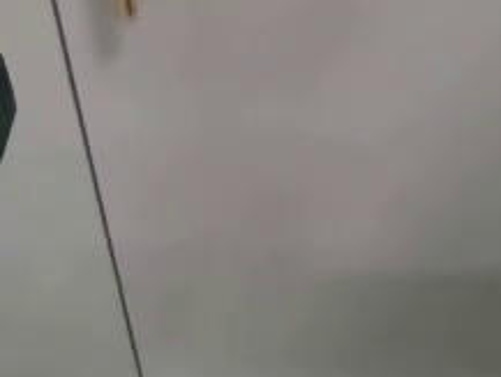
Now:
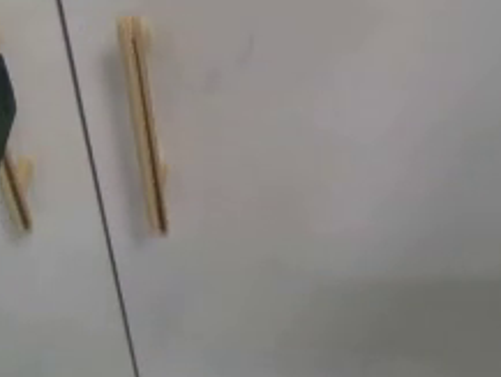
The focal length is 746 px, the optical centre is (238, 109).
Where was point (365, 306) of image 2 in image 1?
[393, 164]
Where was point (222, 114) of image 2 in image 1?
out of view
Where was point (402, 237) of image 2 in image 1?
[446, 51]
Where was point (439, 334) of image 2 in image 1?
[483, 208]
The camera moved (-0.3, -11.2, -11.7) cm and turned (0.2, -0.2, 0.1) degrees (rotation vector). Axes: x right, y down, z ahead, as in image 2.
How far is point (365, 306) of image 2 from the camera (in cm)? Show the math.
Same point in image 1: (393, 164)
Lens distortion: small
With the camera's turn undone = (393, 164) rotated by (-0.2, 0.2, -0.1) degrees = (396, 166)
Shift in y = 166 - 306 = -140 px
Pixels from centre = 166 - 109 = 57 px
Depth = (focal length * move down - pixels from centre * move ahead) / shift = (746 * (-11.2) - 57 * (-11.7)) / (-140) = (-8355.2 - (-666.9)) / (-140) = -7688.3 / (-140) = 54.9 cm
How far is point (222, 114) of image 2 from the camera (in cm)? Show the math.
Same point in image 1: out of view, so can't triangulate
Estimated depth ≈ 40.9 cm
